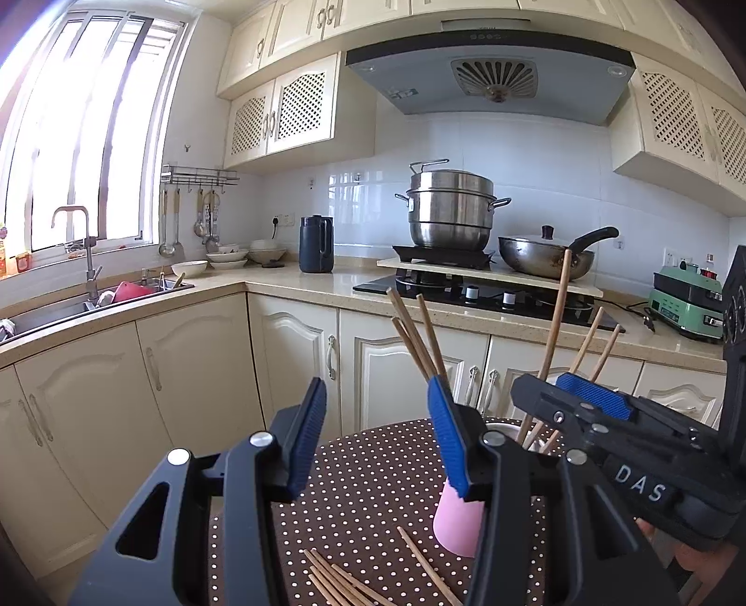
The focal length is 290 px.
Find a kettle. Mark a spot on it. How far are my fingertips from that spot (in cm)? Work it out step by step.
Where the fingertips would meet: at (374, 386), depth ≈ 13.1 cm
Kettle: at (317, 230), depth ≈ 107.8 cm
Ahead = object depth - fingertip depth = 107.8 - 13.1 = 94.7 cm
Right of the fingertips ≈ -22.7 cm
Down from the fingertips ≈ -35.5 cm
Distance = √(ahead² + right² + down²) = √(94.7² + (-22.7)² + (-35.5)²) = 103.7 cm
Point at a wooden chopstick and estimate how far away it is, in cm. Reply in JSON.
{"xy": [558, 316], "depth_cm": 15.1}
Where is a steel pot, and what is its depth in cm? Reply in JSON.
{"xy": [444, 219], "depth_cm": 79.0}
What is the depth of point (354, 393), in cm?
83.6
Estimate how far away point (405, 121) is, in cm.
110.8
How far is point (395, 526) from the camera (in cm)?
22.2
